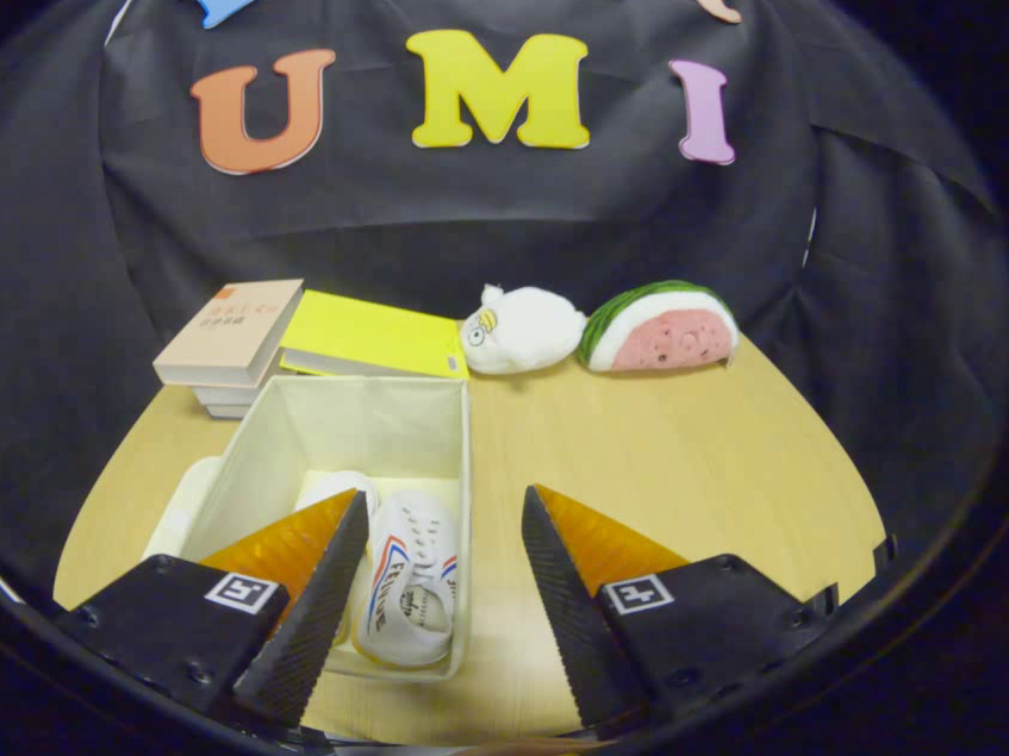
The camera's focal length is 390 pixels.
How wide is the white plush toy at (521, 332), so I know how far to open the claw (inches)? Leave out the unit.

7.1

Estimate how far from the lens the storage box at (378, 425) is. [inches] Leave out the unit.

14.0

Range to the watermelon-slice plush at (664, 326) (inches)? Leave out the unit.

20.5

Estimate the distance between the camera and the yellow book at (352, 338). [inches] Leave out the unit.

20.3

Find the distance between the white plush toy at (521, 332) and the camera. [inches] Leave out the unit.

20.9

